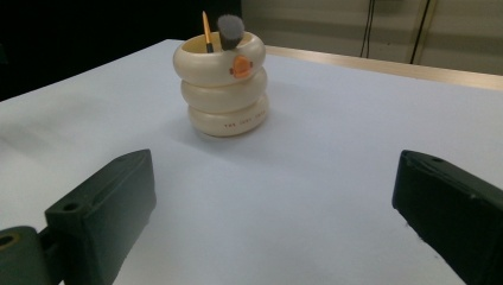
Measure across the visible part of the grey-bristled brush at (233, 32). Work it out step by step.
Actual size ≈ 2.2 cm
Endpoints: (218, 32), (243, 32)
Apparent size = 243 − 218 = 25 px
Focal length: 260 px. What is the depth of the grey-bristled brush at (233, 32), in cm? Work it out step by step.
Distance from the camera = focal length × actual size ÷ apparent size = 260 × 2.2 ÷ 25 = 22.9 cm
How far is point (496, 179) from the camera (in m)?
0.216
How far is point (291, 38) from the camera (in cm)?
165.3
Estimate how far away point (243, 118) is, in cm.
28.7
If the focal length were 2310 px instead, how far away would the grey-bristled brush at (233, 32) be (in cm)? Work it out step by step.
Distance from the camera = focal length × actual size ÷ apparent size = 2310 × 2.2 ÷ 25 = 203.3 cm
